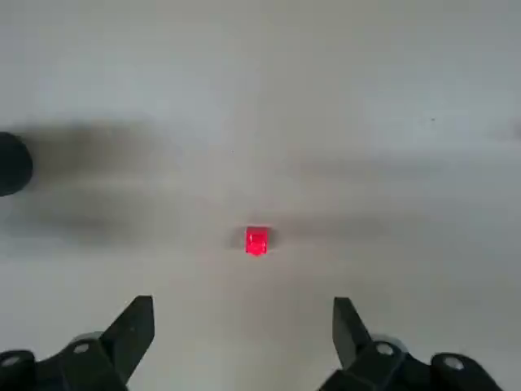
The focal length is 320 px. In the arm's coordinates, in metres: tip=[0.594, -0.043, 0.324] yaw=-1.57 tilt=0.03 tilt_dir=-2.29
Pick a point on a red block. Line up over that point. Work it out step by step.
Red block: pixel (256, 240)
Going straight down, the gripper lands at: (254, 201)
Offset right in the image ≈ 0.002 m
Offset up in the image ≈ -0.053 m
Image right, in the arm's axes = (cos(yaw), sin(yaw)) = (cos(-1.57), sin(-1.57)) = (0.001, -1.000)
Image up, in the arm's axes = (-sin(yaw), cos(yaw)) = (1.000, 0.001)
Move = offset right × image right + offset up × image up = 0.002 × (0.001, -1.000) + (-0.053) × (1.000, 0.001) = (-0.053, -0.002) m
Goal = tip + move = (0.594, -0.043) + (-0.053, -0.002) = (0.541, -0.045) m
Distance to move = √((-0.053)² + (-0.002)²) = 0.053 m
Lined up before moving (within 0.02 m)? 0.053 ≥ 0.02, so no
